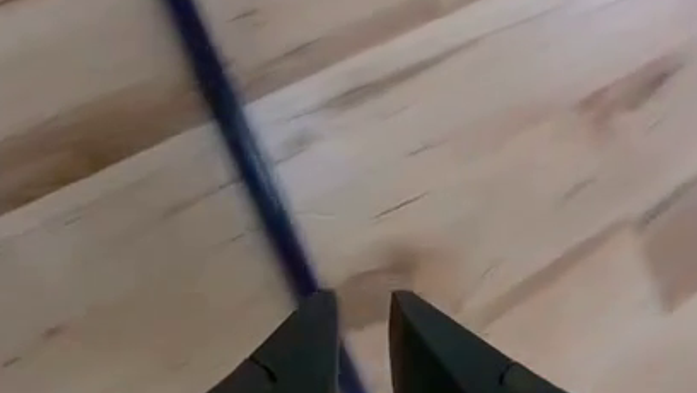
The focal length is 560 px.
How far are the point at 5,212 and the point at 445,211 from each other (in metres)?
0.121

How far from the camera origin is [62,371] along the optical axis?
0.131 metres

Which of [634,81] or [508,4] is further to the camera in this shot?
[634,81]

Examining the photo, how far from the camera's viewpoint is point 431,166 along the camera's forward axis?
0.566 feet

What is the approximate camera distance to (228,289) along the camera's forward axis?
0.147m

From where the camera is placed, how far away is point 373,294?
0.537 feet

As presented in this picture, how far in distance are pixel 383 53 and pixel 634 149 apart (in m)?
0.104

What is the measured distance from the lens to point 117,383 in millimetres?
136

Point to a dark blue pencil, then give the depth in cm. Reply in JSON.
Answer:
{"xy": [233, 149], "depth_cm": 14.8}

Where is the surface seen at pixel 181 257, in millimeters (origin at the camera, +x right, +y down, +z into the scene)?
(-44, 16, 143)

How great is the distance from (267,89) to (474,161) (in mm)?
70

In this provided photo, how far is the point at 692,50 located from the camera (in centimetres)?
21.8

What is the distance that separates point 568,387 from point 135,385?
143 millimetres

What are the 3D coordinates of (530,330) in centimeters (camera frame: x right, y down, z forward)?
(6.1, 4.5, 18.6)

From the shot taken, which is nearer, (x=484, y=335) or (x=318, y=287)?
(x=318, y=287)

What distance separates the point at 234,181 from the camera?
0.488 feet

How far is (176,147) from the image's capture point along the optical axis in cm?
14.3
